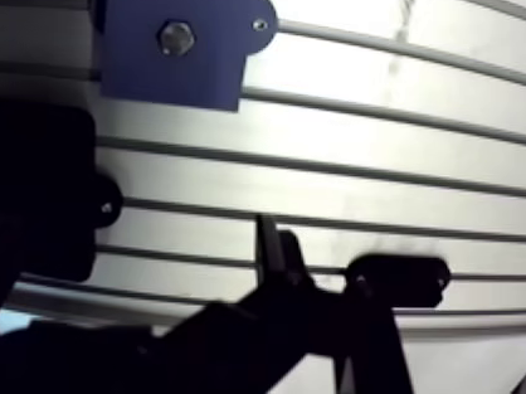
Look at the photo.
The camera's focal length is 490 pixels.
- gripper aperture needed for the bolt at (176,38)? (Unit: inches)
= 0.7
